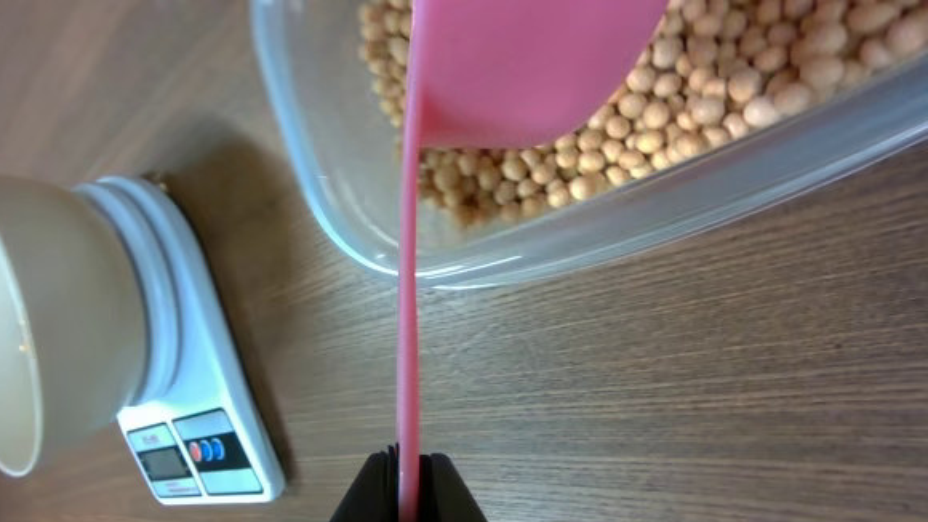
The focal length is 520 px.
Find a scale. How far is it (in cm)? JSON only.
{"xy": [194, 431], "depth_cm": 31.7}
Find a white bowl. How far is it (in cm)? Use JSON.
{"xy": [26, 273], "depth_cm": 22.5}
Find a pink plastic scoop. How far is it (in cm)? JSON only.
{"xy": [524, 95], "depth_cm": 9.3}
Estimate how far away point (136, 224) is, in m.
0.28
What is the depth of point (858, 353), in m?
0.14
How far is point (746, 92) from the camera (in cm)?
11.6
